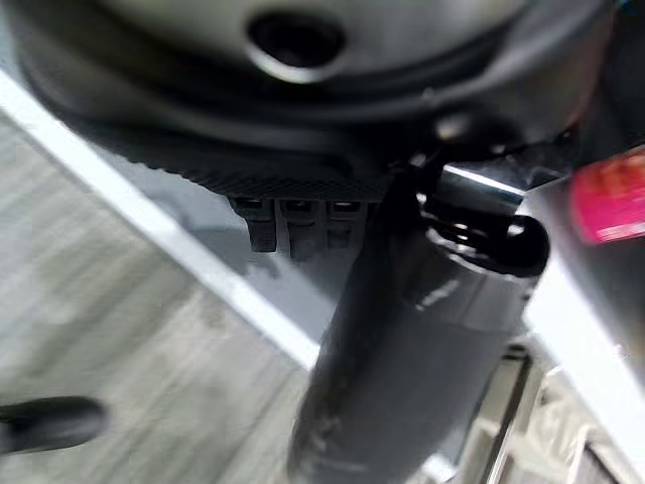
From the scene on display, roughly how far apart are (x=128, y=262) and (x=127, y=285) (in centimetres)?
4.0

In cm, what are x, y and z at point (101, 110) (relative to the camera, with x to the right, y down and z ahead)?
(-4.2, -2.5, 5.4)

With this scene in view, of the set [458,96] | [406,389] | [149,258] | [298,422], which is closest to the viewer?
[458,96]

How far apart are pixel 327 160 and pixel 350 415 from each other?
63 millimetres

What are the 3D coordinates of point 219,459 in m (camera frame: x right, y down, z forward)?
(-0.225, 0.393, 0.585)

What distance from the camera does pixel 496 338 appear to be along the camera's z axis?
6.5 centimetres

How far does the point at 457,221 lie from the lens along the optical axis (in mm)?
62

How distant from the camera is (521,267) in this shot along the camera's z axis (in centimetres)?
5.9

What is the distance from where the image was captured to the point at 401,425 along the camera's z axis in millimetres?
76

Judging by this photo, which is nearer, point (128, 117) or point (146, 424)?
point (128, 117)

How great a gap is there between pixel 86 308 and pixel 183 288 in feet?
0.497

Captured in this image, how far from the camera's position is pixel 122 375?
524 millimetres

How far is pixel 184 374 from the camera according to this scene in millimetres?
557

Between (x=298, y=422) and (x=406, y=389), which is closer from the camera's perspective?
(x=406, y=389)

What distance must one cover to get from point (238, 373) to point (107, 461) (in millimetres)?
241

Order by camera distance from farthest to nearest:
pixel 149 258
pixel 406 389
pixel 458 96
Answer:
pixel 149 258 → pixel 406 389 → pixel 458 96

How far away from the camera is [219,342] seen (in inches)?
22.49

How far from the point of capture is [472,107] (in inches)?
2.07

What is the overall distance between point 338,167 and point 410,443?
0.071m

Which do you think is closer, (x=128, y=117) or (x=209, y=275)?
(x=128, y=117)

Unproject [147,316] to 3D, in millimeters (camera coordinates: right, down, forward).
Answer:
(-331, 109, 535)

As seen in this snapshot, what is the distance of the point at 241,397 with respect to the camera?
1.949 ft
